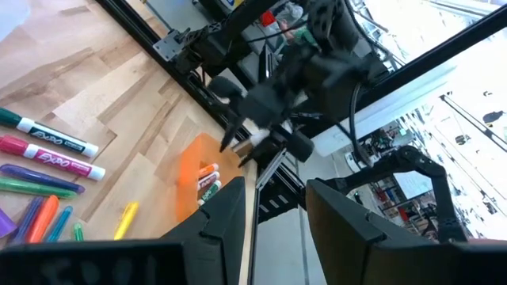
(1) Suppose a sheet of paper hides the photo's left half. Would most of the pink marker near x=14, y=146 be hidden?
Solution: Yes
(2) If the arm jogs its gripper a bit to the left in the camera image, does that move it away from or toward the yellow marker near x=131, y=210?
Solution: Toward
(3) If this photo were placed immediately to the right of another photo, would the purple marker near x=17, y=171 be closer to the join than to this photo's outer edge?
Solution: Yes
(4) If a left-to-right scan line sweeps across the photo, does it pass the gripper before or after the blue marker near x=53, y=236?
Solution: After
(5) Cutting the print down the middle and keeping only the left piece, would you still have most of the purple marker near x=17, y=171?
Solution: Yes
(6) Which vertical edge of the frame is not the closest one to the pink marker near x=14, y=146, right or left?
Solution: Right
